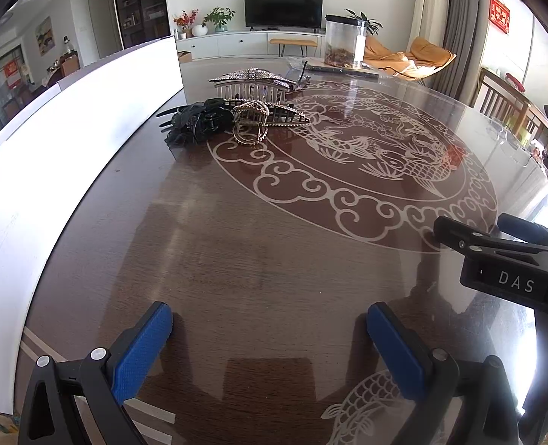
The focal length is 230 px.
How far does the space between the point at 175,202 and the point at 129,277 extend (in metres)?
0.064

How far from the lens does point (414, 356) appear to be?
0.200 feet

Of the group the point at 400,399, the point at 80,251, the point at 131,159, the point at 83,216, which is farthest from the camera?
the point at 131,159

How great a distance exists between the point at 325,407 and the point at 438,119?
433mm

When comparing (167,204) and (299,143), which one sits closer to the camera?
(167,204)

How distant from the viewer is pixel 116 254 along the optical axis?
0.132 meters

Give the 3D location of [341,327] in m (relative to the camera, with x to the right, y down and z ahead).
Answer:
(0.036, 0.054, 0.108)

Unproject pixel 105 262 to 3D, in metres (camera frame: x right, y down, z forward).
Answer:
(-0.116, 0.025, 0.127)

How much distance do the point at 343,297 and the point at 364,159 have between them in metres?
0.134

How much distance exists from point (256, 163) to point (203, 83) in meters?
0.267

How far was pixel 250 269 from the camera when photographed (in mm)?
129

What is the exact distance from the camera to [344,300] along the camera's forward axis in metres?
0.117

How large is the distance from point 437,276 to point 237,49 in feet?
9.855

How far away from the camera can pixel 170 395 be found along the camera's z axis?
82 millimetres

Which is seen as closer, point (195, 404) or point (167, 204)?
point (195, 404)

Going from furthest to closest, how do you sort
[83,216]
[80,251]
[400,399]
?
[83,216]
[80,251]
[400,399]

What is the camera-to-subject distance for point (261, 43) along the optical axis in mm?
2112

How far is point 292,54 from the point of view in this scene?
84.29 inches

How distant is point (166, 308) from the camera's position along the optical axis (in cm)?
10.1

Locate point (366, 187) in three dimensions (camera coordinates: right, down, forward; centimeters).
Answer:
(7.3, -2.8, 17.2)

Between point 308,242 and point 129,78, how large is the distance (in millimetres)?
267

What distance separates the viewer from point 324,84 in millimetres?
328

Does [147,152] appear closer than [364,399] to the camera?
No
